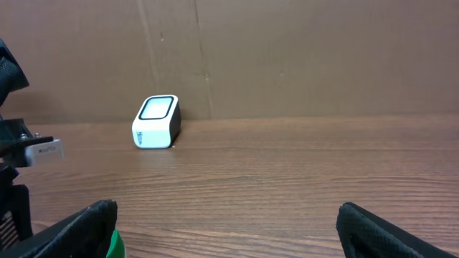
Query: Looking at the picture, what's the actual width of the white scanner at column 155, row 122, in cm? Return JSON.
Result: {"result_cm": 11.1}
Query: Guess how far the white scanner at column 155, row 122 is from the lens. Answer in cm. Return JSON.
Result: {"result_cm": 51.1}
